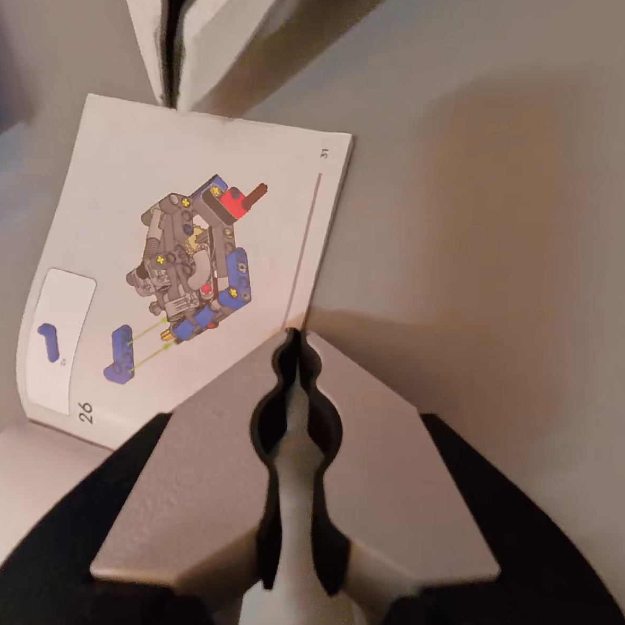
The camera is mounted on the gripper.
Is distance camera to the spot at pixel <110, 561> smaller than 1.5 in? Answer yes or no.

No.

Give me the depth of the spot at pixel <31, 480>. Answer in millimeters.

Around 146 mm.

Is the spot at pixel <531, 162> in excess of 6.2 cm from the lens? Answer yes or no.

Yes.

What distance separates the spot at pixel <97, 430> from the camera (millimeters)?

Around 159 mm.

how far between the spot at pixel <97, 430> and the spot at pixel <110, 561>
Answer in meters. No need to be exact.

Around 0.11 m.

